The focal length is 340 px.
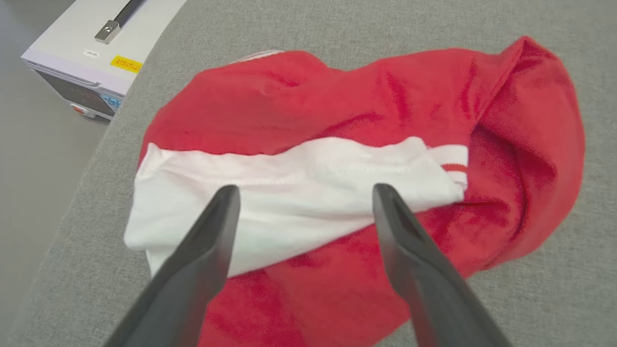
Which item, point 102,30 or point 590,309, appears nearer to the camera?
point 590,309

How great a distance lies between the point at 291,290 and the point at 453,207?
75 mm

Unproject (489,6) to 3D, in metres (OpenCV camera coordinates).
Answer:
(0.139, -0.129, 0.262)

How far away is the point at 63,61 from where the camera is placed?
0.522 meters

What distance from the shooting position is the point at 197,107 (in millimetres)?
150

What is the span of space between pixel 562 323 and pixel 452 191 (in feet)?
0.326

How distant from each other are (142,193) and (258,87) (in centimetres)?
6.5

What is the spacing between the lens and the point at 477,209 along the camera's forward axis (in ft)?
0.455

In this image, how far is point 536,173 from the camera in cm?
13.5

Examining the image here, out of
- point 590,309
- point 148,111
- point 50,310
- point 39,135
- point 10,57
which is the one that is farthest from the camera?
point 10,57

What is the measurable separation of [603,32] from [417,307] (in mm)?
286

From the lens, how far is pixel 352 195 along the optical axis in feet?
0.434

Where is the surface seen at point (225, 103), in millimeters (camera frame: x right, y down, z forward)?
(-36, -31, 145)

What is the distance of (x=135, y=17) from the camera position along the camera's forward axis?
1.844 feet

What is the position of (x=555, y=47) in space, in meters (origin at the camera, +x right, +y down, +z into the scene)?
(0.171, -0.088, 0.237)

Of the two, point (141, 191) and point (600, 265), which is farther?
point (600, 265)

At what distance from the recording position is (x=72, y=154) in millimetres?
672

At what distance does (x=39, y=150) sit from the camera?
677 mm

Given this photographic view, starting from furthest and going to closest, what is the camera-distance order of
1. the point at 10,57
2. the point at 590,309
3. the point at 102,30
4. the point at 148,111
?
the point at 10,57 → the point at 102,30 → the point at 148,111 → the point at 590,309

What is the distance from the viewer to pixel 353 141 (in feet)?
0.464

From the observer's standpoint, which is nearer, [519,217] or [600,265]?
[519,217]

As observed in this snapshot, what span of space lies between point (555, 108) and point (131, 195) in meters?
0.232

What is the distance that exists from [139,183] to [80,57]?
526 mm
